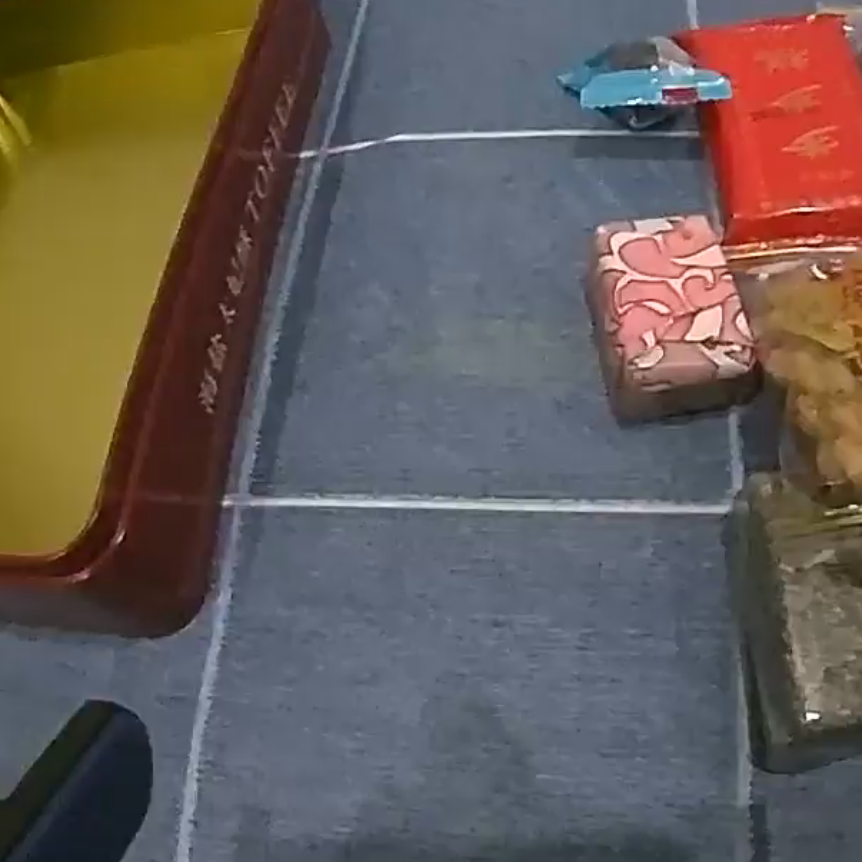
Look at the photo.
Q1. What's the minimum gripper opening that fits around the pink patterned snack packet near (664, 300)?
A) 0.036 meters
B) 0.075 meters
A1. A

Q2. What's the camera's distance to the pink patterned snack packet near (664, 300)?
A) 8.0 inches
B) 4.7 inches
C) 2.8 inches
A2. A

